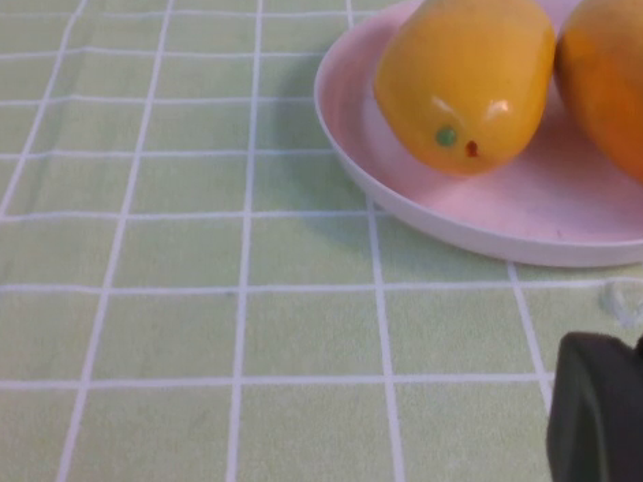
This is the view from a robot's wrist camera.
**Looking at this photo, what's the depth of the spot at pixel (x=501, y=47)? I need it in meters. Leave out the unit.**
0.302

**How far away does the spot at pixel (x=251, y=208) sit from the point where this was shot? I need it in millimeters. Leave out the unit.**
326

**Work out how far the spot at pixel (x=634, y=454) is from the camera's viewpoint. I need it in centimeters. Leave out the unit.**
7.9

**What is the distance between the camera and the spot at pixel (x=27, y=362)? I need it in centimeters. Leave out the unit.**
27.1

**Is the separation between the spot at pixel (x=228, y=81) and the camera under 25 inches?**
Yep

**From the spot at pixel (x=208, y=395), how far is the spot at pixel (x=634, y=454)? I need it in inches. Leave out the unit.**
7.7

